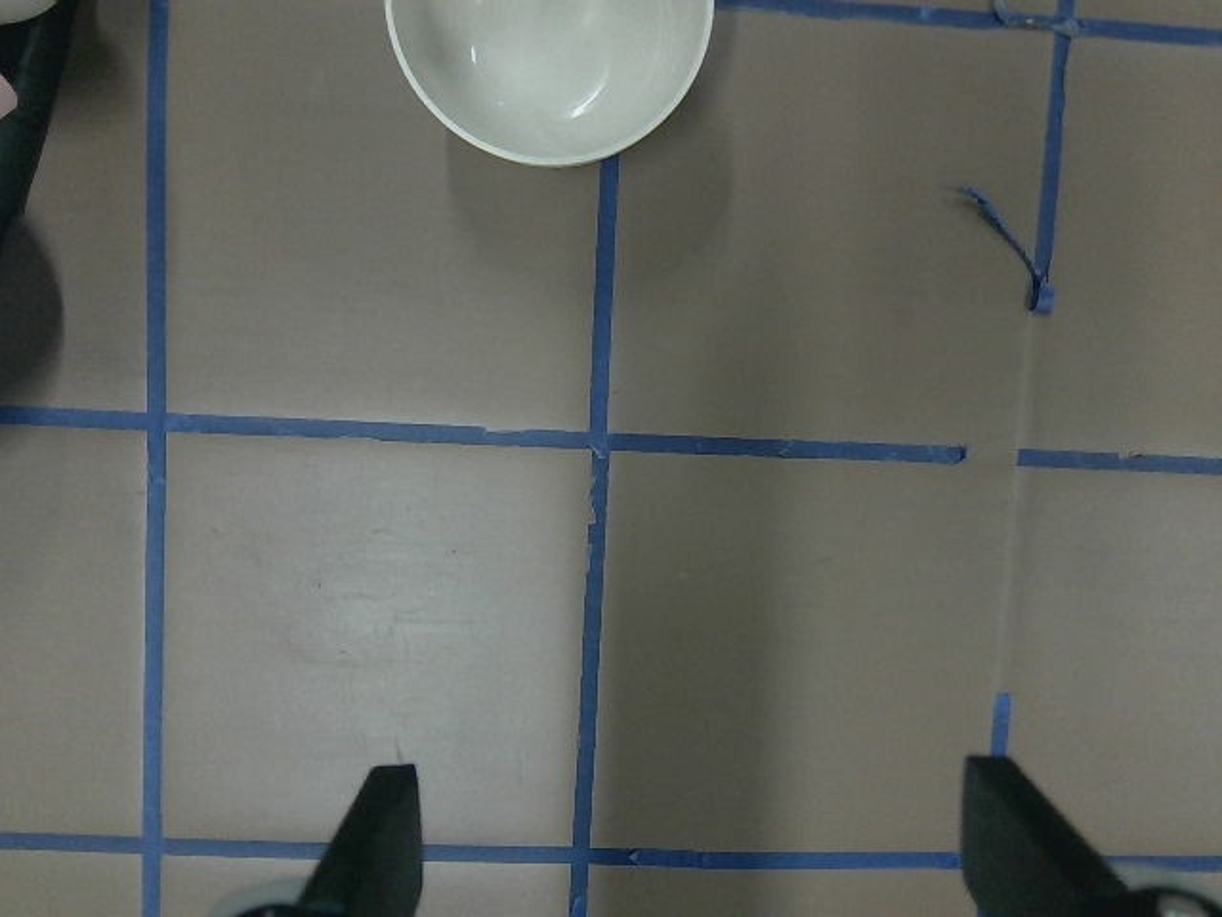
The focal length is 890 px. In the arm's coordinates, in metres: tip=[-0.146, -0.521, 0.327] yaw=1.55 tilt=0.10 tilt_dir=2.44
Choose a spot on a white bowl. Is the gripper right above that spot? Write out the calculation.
White bowl: at (550, 77)
Where the gripper would land: (607, 541)
Gap right in the picture ≈ -0.025 m
Gap up in the picture ≈ 0.249 m
Picture right, in the arm's axes = (cos(yaw), sin(yaw)) = (cos(1.55), sin(1.55)) = (0.021, 1.000)
Picture up, in the arm's axes = (-sin(yaw), cos(yaw)) = (-1.000, 0.021)
Move = gap right × picture right + gap up × picture up = -0.025 × (0.021, 1.000) + 0.249 × (-1.000, 0.021) = (-0.250, -0.020) m
Target = tip + move = (-0.146, -0.521) + (-0.250, -0.020) = (-0.396, -0.541) m
Distance to move = √((-0.250)² + (-0.020)²) = 0.251 m
Lined up (within 0.02 m)? 0.251 ≥ 0.02, so no
